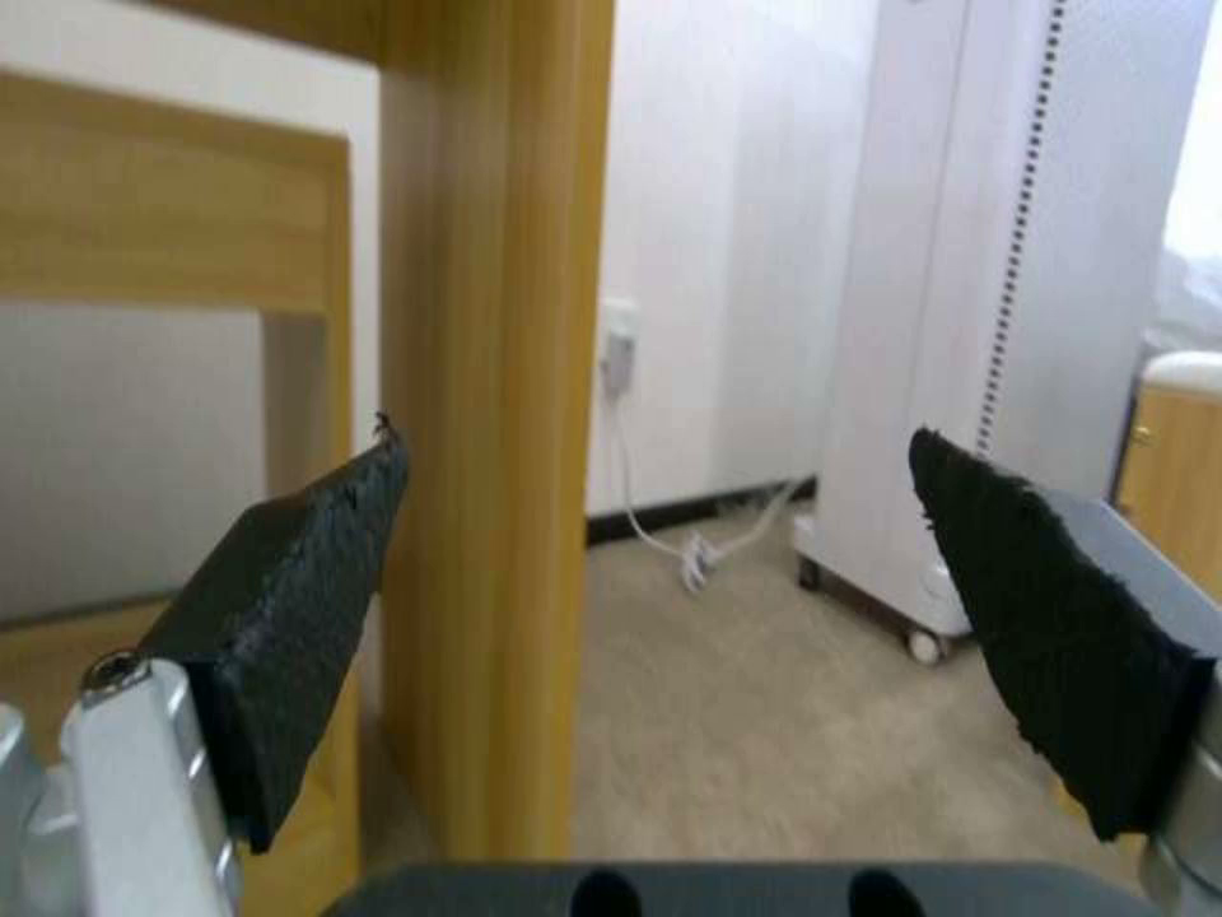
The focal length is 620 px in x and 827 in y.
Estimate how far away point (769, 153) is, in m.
1.34
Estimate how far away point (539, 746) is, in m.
0.41
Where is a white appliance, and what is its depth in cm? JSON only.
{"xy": [1025, 119], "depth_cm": 81.1}
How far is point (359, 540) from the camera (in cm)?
9.8
